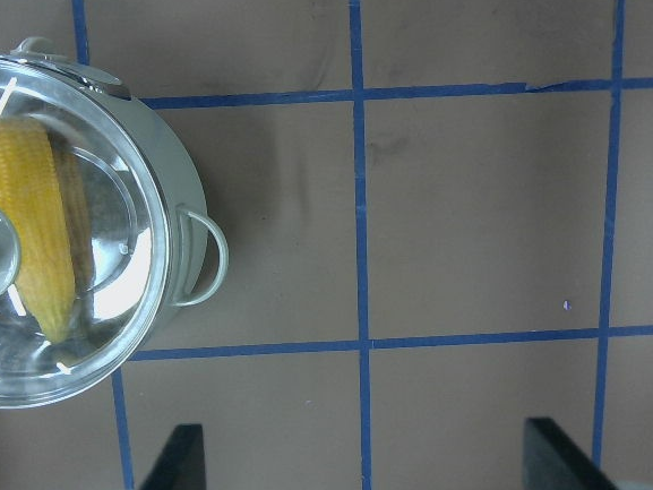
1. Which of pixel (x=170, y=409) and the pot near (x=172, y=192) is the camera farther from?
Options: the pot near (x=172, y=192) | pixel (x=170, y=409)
pixel (x=170, y=409)
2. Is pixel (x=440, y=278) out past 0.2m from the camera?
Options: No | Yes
Yes
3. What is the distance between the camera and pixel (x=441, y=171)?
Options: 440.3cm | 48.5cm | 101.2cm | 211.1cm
48.5cm
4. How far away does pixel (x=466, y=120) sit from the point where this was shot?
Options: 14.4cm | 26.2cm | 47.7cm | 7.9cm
47.7cm
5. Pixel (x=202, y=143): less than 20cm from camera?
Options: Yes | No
No
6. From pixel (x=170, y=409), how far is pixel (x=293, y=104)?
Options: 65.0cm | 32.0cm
32.0cm
